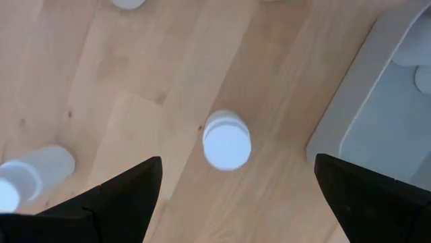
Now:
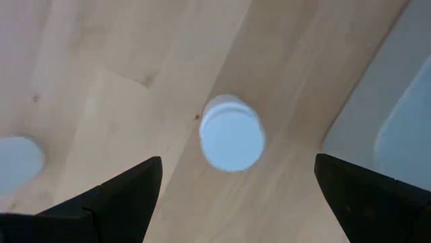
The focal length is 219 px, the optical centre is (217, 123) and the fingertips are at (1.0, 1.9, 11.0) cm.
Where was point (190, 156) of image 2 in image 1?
[196, 158]
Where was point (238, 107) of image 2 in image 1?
[232, 120]
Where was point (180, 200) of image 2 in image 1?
[188, 197]
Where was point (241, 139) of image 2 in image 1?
[233, 144]
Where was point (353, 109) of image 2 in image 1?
[329, 118]
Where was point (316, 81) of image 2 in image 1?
[298, 96]
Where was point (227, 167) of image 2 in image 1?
[224, 167]
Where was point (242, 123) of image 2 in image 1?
[234, 133]
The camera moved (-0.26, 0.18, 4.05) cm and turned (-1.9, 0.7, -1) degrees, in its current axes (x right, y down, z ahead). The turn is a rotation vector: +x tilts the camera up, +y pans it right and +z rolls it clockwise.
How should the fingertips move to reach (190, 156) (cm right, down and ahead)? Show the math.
In image 1: (196, 158)
Lens distortion: small
Corrected for the turn = (196, 158) rotated by (1.9, -0.7, 1) degrees = (193, 150)
Shift in y = 150 - 156 = -6 px, too small to triangulate
Estimated depth ≈ 19.9 cm
Right of the camera = (x - centre x) × depth / focal length = (190 - 217) × 19.9 / 219 = -2.5 cm
Down from the camera = (y - centre y) × depth / focal length = (156 - 123) × 19.9 / 219 = 3.0 cm
Offset = (right, down, depth) - fingertips = (-2.5, 3.0, 19.9) - (1.0, 1.9, 11.0) = (-3.5, 1.1, 8.9) cm
Between the fingers? no
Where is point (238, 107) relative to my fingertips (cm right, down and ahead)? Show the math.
In image 1: (232, 120)
Lens distortion: small
Corrected for the turn = (232, 120) rotated by (1.9, -0.7, 1) degrees = (229, 113)
Shift in x = 229 - 238 = -9 px, too small to triangulate
Estimated depth ≈ 12.5 cm
Right of the camera = (x - centre x) × depth / focal length = (238 - 217) × 12.5 / 219 = 1.2 cm
Down from the camera = (y - centre y) × depth / focal length = (107 - 123) × 12.5 / 219 = -0.9 cm
Offset = (right, down, depth) - fingertips = (1.2, -0.9, 12.5) - (1.0, 1.9, 11.0) = (0.2, -2.8, 1.5) cm
Between the fingers? no
